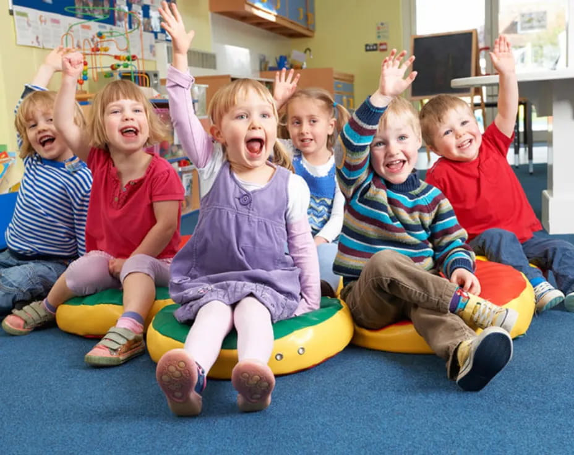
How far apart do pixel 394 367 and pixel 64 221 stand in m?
1.22

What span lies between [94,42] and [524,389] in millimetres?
3458

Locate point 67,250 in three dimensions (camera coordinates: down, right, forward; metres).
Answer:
(0.08, -0.73, 2.12)

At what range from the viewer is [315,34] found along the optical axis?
25.0 feet

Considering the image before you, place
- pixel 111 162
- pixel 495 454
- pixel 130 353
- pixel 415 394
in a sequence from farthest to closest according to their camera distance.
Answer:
1. pixel 111 162
2. pixel 130 353
3. pixel 415 394
4. pixel 495 454

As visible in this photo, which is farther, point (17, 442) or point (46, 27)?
point (46, 27)

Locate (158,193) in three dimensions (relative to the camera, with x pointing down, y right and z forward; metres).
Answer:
(-0.10, -0.36, 1.81)

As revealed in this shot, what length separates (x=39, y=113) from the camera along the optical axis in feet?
6.84

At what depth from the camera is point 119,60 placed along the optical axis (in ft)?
12.1

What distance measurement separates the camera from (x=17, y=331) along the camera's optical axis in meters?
1.81

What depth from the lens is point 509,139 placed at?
2.06 m

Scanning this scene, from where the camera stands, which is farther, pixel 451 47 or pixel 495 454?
pixel 451 47

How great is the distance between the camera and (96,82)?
378 centimetres

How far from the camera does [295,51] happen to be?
6.86m

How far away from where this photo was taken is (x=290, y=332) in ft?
4.70

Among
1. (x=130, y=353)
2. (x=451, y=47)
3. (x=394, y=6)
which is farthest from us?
(x=394, y=6)

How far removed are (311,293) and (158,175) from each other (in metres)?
0.59

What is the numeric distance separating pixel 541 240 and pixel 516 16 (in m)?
5.98

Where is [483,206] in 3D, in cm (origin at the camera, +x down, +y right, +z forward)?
(-7, 61, 199)

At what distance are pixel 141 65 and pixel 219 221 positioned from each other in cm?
313

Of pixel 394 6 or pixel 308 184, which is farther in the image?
pixel 394 6

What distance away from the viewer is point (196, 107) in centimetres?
413

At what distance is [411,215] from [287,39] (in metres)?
6.27
